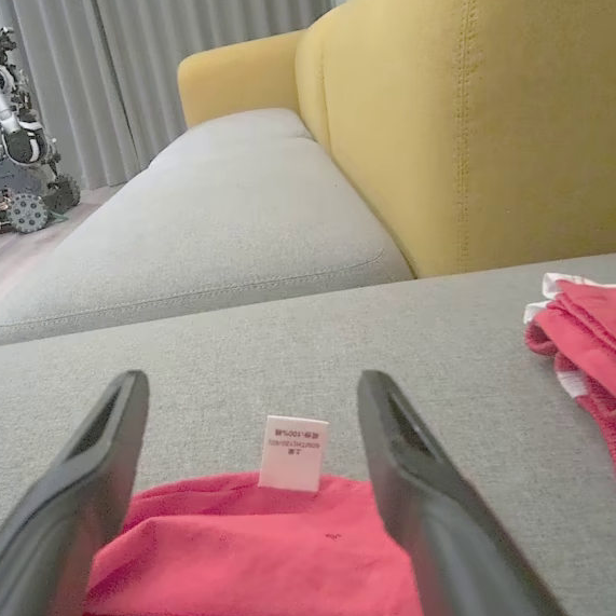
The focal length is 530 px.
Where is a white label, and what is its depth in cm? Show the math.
Position in the image: (295, 436)
Edge pixels: (289, 489), (297, 418)
Size in the image = √((297 − 289)² + (489 − 418)²) = 71 px
Actual size ≈ 3.0 cm
Distance = focal length × actual size / size in the image = 530 × 3.0 / 71 = 22.4 cm
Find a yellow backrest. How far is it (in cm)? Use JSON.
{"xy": [530, 80], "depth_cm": 47.6}
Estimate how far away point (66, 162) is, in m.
3.640
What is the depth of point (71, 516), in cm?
8.0
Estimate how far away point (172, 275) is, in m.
0.660
